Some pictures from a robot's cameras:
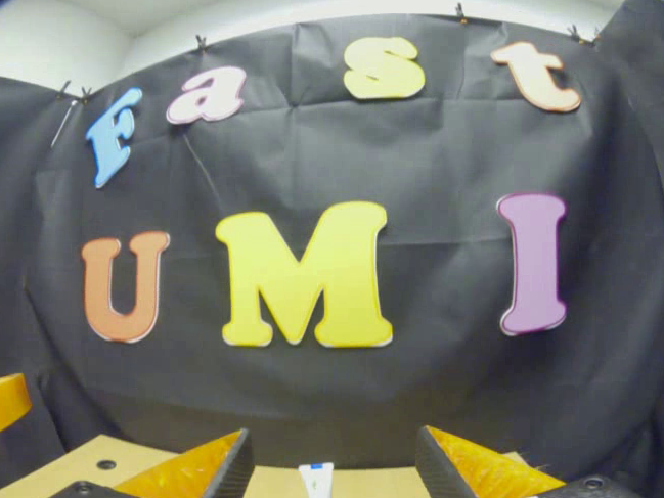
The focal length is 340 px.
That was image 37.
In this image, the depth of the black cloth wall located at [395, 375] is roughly 22.3in.
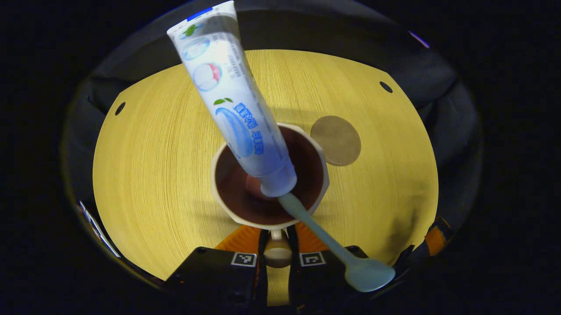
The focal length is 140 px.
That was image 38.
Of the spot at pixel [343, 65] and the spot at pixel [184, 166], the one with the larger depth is the spot at pixel [343, 65].
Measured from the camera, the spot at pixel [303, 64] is 10.3in away.
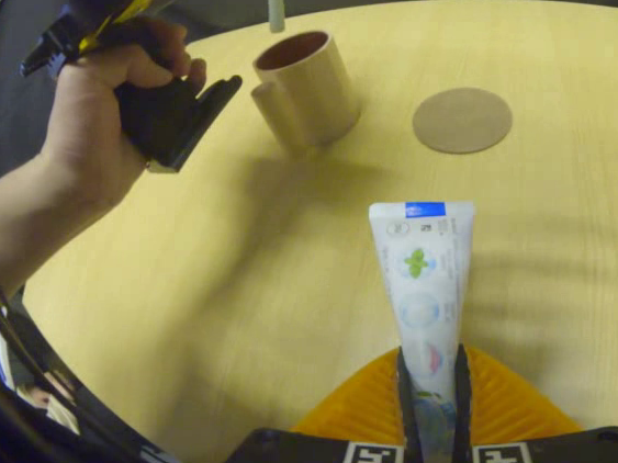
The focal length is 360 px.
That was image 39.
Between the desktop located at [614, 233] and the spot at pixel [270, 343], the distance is 10.3in.
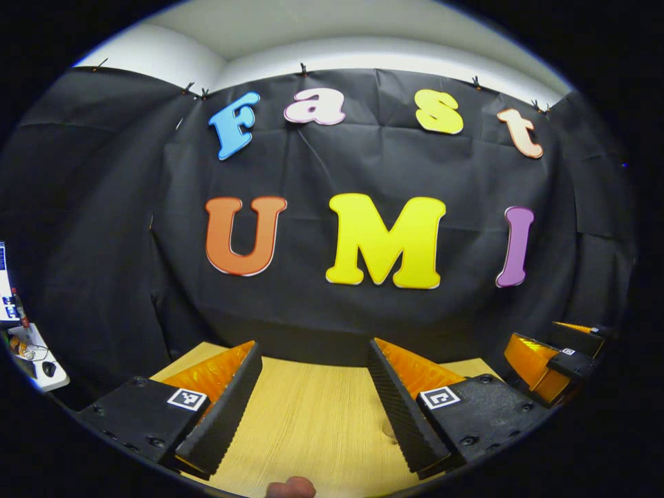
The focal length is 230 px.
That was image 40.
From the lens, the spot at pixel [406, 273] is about 21.3in away.
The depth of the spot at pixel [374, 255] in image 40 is 21.7in.
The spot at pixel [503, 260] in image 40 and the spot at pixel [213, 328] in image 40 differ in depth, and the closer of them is the spot at pixel [503, 260] in image 40.
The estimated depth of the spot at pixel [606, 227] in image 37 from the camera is 22.3in.
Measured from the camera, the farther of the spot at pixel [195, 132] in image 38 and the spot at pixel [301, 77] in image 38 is the spot at pixel [301, 77] in image 38.
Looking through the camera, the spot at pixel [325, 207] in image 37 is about 25.9in away.
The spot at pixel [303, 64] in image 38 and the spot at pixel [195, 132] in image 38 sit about 11.8in from each other.
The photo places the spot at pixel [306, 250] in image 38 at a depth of 2.8in.
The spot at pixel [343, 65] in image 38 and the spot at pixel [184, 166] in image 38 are 19.2in apart.
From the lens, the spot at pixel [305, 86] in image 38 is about 9.7in away.
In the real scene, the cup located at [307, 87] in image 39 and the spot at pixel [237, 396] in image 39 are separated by 11.1in, point to point.
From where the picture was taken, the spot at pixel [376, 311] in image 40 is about 22.3in away.
